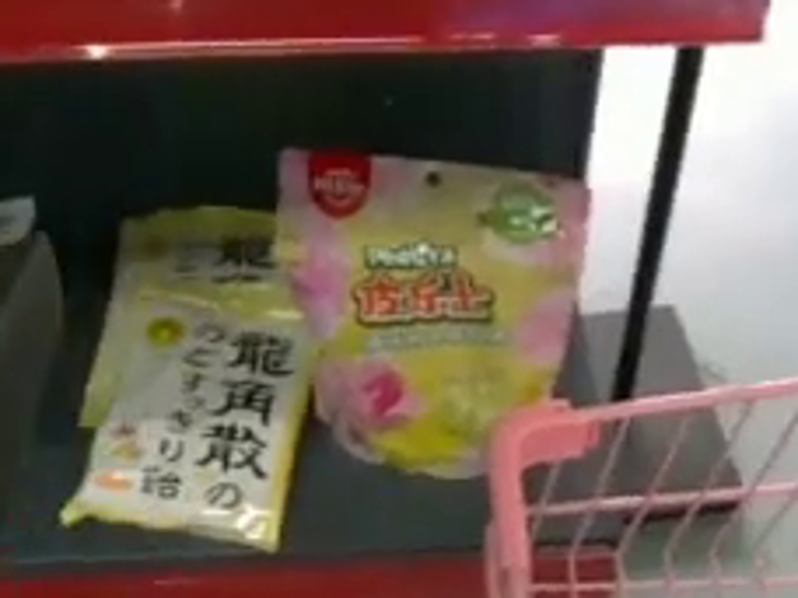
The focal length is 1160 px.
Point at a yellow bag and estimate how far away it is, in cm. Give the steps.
Location: (201, 386)
Opposite edges: (114, 405), (298, 430)
Size in pixels = √((298 − 114)² + (430 − 405)²) = 186 px
Actual size ≈ 11.8 cm
Distance from the camera = focal length × actual size / size in pixels = 1160 × 11.8 / 186 = 73.6 cm
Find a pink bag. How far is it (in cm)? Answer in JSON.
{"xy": [425, 316], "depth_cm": 65.8}
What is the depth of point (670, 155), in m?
1.083
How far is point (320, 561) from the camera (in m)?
0.692
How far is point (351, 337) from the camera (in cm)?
67.3
